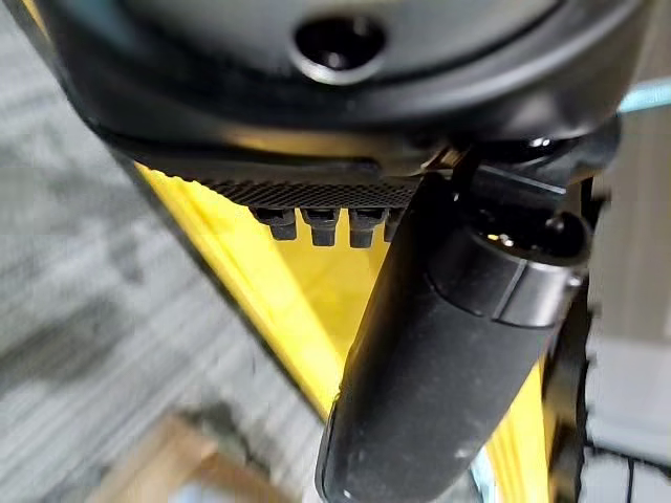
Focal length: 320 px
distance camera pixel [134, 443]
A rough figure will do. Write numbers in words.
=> fifty-nine centimetres
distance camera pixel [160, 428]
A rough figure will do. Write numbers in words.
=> sixty centimetres
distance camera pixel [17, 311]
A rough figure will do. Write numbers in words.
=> forty-six centimetres
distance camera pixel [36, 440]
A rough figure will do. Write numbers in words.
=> forty-eight centimetres
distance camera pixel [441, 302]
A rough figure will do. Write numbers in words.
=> seven centimetres
